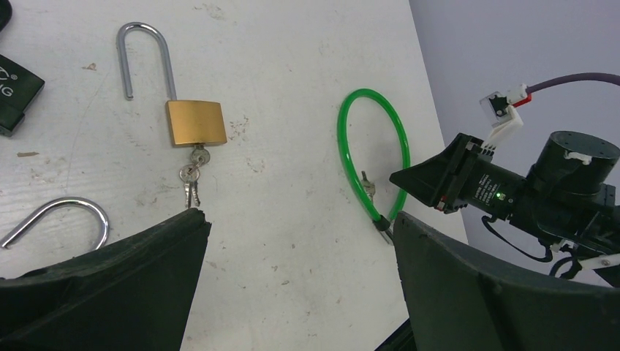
**Question:** To get the long-shackle brass padlock seen at (194, 116) onto the key seen at (190, 172), is the required image direction down or up? Format: JSON
**Answer:** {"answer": "down"}

**Question:** Quick one: is the key seen at (190, 172) right or left of the gripper in the frame? Format: JSON
**Answer:** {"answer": "left"}

**Question:** Is the long-shackle brass padlock seen at (194, 116) to the left or right of the gripper in the image? Format: JSON
**Answer:** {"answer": "left"}

